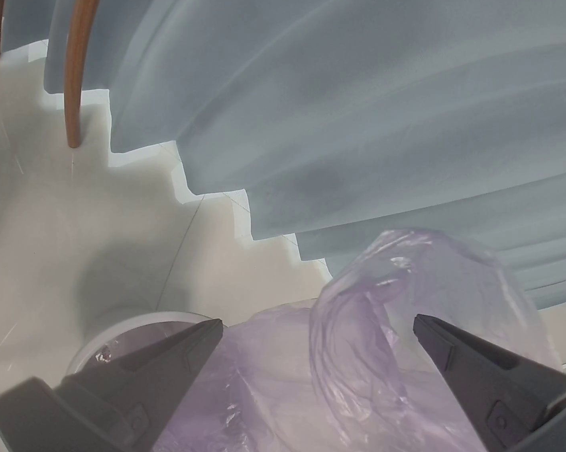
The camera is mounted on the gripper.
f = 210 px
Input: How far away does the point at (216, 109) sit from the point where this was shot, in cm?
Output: 30.8 centimetres.
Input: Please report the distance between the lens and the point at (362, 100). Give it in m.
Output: 0.191 metres.
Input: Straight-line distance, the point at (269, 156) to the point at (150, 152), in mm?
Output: 291 millimetres.
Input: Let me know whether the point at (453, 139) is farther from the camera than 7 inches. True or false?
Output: True.
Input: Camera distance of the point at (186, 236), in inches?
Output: 17.8 inches.
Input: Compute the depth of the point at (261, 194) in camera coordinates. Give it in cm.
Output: 49.7 centimetres.
